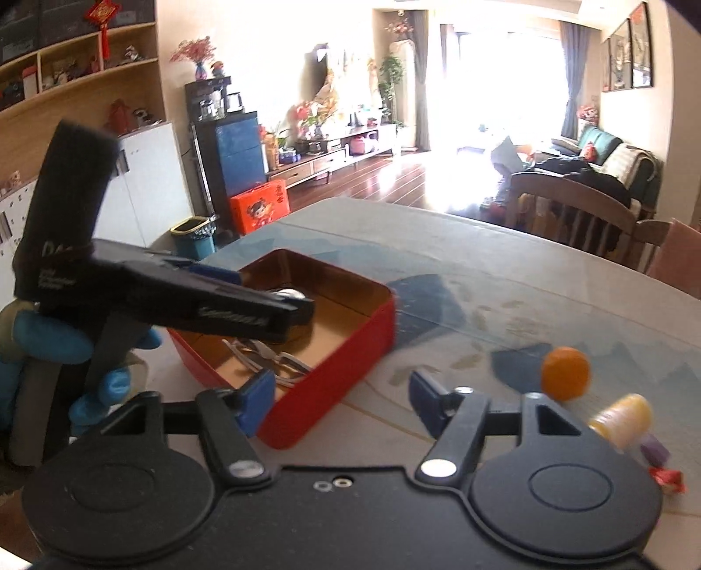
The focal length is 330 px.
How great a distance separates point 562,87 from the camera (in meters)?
2.97

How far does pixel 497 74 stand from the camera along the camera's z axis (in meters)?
3.46

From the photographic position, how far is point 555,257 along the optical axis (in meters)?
0.48

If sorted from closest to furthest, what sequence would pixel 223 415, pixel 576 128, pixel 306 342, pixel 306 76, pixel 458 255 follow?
pixel 223 415
pixel 306 342
pixel 458 255
pixel 306 76
pixel 576 128

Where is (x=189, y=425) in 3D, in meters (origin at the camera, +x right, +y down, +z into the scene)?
(-0.044, 0.036, 0.080)

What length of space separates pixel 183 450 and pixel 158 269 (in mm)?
201

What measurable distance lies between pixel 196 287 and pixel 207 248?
80.50 inches

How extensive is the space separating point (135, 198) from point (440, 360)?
1997mm

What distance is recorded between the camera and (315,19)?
257.5 cm

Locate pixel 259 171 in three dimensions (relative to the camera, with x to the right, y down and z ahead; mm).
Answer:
(-678, -1014, 2395)

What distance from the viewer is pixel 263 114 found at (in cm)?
260.1

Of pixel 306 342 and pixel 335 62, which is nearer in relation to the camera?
pixel 306 342

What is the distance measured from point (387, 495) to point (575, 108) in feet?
16.54

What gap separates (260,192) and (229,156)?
1.225 ft

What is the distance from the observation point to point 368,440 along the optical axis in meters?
0.26

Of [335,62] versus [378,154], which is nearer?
[335,62]

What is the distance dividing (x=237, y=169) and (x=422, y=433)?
7.818 feet

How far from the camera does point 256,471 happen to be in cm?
5.5

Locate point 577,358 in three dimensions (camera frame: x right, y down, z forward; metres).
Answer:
(0.215, 0.055, 0.243)

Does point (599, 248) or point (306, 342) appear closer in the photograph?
point (306, 342)

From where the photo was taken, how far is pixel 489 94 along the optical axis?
3.73 meters

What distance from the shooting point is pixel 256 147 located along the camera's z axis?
2.27m

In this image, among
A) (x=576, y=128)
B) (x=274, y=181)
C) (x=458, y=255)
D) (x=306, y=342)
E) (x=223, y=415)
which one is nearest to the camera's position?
(x=223, y=415)
